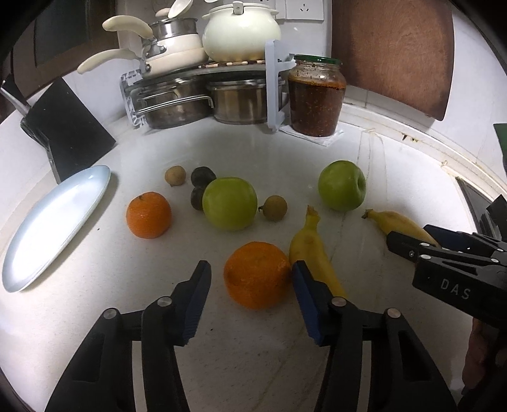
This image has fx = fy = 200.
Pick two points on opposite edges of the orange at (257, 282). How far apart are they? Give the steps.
True span: about 4.4 cm
Endpoints: (257, 241), (257, 309)
Span in pixels = 309 - 241 = 68 px
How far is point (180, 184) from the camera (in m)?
0.235
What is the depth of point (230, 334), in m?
0.118
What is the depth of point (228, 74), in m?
0.285
